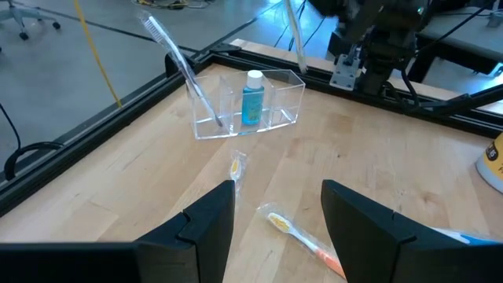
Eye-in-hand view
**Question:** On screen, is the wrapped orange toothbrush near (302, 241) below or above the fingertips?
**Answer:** below

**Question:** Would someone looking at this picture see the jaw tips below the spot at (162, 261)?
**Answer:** no

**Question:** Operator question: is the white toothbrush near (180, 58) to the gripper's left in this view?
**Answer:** yes

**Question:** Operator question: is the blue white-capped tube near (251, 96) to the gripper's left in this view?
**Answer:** yes

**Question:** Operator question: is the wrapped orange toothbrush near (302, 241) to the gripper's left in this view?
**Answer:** no

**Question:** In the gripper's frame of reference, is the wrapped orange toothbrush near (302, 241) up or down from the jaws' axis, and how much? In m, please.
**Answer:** 0.147 meters down

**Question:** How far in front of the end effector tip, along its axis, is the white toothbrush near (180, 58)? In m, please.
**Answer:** 0.285 meters

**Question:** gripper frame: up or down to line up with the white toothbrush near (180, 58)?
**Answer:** up

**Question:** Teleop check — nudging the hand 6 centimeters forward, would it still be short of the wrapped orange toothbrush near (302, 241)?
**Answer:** yes

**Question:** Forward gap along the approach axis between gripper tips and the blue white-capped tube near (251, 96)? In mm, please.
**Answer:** 298 millimeters

